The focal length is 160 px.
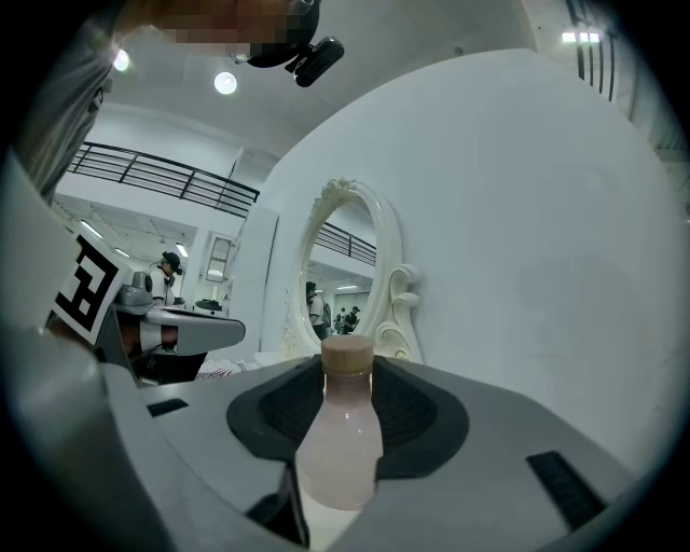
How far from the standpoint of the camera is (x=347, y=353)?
9.4 cm

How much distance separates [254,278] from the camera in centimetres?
115.3

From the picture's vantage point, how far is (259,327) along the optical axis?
1.11m

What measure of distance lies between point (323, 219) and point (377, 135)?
461mm

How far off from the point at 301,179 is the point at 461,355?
143.3 centimetres

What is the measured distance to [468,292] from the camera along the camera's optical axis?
27.4cm

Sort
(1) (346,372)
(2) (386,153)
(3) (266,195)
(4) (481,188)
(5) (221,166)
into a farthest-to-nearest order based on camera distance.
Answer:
(5) (221,166), (3) (266,195), (2) (386,153), (4) (481,188), (1) (346,372)

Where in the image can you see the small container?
(340, 430)

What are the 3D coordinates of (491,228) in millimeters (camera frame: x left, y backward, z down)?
(-290, -256, -96)

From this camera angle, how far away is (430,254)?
34.7 cm

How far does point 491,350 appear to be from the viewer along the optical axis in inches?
8.59

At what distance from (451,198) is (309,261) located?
2.061 ft

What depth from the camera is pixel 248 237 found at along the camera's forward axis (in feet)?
3.80

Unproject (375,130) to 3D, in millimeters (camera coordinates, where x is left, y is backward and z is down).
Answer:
(-135, -603, -673)

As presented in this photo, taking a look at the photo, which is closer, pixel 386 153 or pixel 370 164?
pixel 386 153

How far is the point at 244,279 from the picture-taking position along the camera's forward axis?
1.10m

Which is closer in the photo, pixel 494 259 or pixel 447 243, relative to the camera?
pixel 494 259

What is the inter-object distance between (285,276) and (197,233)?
3073mm
